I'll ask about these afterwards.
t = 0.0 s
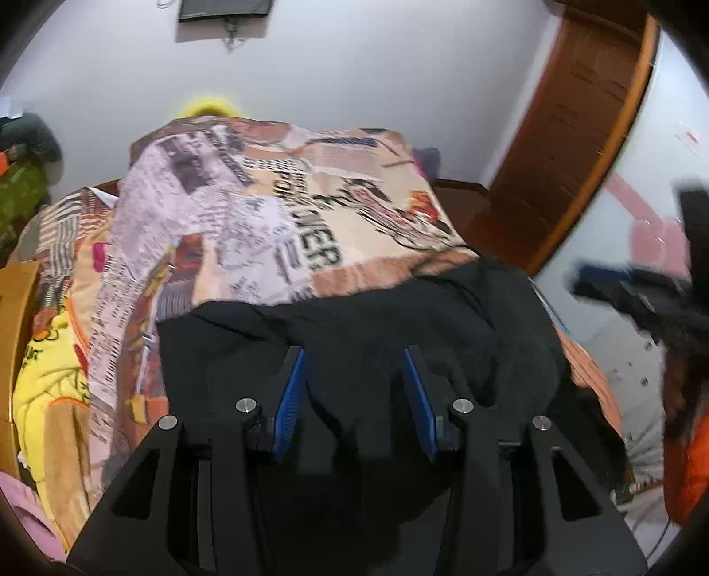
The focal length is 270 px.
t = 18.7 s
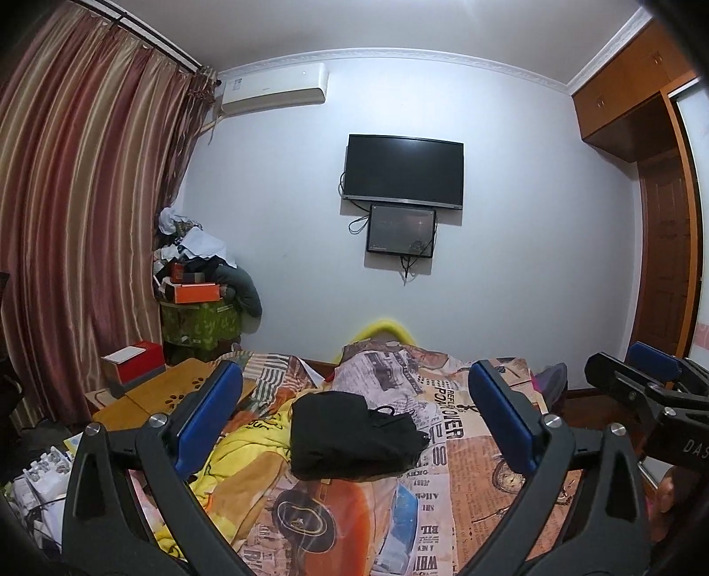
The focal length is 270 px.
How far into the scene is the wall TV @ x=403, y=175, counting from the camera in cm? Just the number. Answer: 148.5
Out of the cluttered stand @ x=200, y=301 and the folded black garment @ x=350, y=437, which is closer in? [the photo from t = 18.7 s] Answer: folded black garment
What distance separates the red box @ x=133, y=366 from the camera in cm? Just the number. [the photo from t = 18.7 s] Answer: 73.9
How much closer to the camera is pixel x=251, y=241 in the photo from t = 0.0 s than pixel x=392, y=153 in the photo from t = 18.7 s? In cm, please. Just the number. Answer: 113.0
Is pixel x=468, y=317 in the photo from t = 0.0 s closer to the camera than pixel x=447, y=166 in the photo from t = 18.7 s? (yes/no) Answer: Yes
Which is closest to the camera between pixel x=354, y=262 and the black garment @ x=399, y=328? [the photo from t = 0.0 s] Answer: black garment @ x=399, y=328
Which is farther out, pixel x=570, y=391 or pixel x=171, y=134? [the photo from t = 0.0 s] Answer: pixel x=171, y=134
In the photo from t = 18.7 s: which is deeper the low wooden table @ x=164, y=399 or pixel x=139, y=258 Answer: pixel x=139, y=258
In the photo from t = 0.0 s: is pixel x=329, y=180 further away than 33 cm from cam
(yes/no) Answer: Yes
